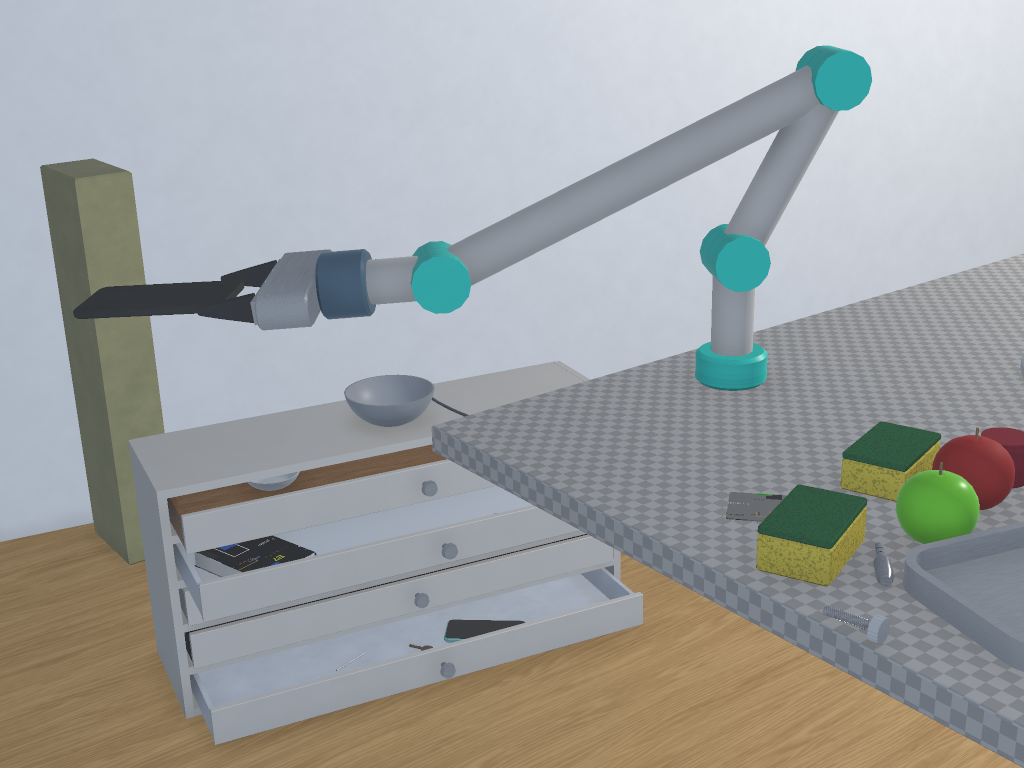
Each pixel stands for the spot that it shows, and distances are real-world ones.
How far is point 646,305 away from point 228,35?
1309mm

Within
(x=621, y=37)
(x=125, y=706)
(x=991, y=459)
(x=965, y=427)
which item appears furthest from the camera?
(x=621, y=37)

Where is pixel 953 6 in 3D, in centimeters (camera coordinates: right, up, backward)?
(123.7, 105.8, -364.9)

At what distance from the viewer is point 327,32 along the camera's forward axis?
290.7 cm

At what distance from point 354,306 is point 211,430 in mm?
1152

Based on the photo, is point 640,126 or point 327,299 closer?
point 327,299

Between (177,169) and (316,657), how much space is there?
1136mm

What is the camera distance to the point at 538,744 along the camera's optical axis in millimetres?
2165

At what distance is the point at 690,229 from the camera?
3488 millimetres

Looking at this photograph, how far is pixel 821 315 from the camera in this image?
5.377ft

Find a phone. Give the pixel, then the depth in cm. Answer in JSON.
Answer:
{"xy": [156, 299], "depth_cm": 131.6}

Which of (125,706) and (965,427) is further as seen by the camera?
(125,706)

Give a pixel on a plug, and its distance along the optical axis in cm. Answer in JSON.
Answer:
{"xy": [883, 566], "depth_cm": 99.0}

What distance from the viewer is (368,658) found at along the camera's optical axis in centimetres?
239.6

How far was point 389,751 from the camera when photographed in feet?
7.080

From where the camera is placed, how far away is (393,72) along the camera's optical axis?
3.000m

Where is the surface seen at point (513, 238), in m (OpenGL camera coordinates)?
(0.001, 0.144, -1.287)

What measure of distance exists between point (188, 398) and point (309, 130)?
2.224 ft

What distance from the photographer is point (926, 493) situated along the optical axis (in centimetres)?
102.2
